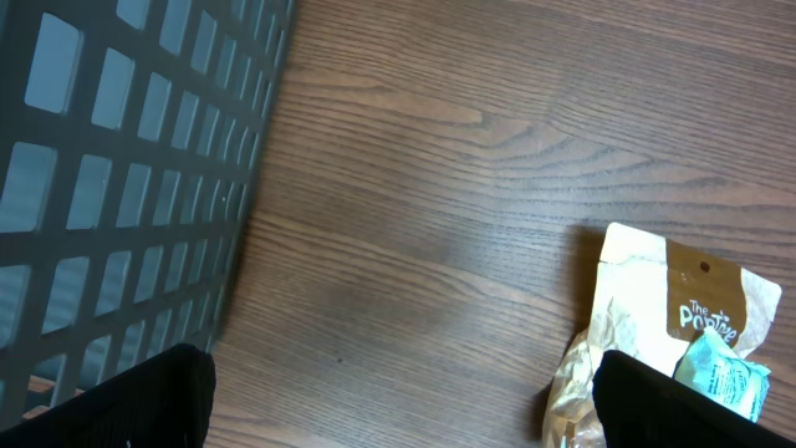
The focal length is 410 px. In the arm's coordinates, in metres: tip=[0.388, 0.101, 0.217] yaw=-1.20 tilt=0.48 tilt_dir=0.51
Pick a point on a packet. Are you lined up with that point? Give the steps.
Packet: at (673, 291)
Spot straight below the gripper: (417, 273)
Gap right in the image ≈ 0.166 m
Gap up in the image ≈ -0.004 m
Image right, in the arm's axes = (cos(yaw), sin(yaw)) = (cos(-1.20), sin(-1.20)) = (0.362, -0.932)
Image up, in the arm's axes = (-sin(yaw), cos(yaw)) = (0.932, 0.362)
Move = gap right × image right + gap up × image up = 0.166 × (0.362, -0.932) + (-0.004) × (0.932, 0.362) = (0.056, -0.156) m
New position = tip + move = (0.388, 0.101) + (0.056, -0.156) = (0.444, -0.055) m
Length of the move = √(0.056² + (-0.156)²) = 0.166 m
Lined up (within 0.02 m)? 0.166 ≥ 0.02, so no
